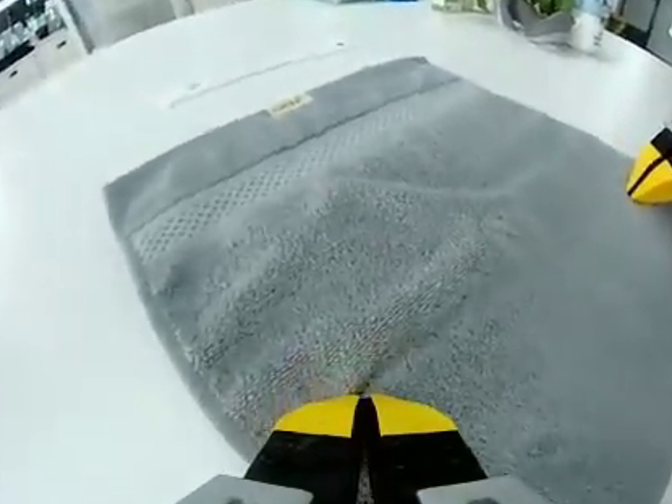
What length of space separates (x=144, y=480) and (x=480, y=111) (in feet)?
1.110

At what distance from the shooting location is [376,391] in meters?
0.122

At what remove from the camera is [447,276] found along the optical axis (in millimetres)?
155

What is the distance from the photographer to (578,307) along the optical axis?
13.8cm

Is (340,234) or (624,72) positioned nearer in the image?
(340,234)

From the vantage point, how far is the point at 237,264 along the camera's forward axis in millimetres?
163

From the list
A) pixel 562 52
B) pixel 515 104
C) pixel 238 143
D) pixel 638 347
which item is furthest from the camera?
pixel 562 52

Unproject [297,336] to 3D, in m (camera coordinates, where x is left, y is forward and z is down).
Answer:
(0.016, 0.139, 0.035)

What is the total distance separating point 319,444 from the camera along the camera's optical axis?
76 millimetres

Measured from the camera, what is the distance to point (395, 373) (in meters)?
0.126

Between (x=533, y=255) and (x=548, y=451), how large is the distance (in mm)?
102

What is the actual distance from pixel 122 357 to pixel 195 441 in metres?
0.056

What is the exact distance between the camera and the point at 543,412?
0.356ft

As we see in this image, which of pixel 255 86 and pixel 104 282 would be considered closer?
pixel 104 282

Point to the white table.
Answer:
[21, 334]

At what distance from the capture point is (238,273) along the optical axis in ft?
0.524

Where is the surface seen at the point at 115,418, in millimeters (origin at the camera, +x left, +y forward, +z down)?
(99, 115, 73)

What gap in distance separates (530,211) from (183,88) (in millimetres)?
359
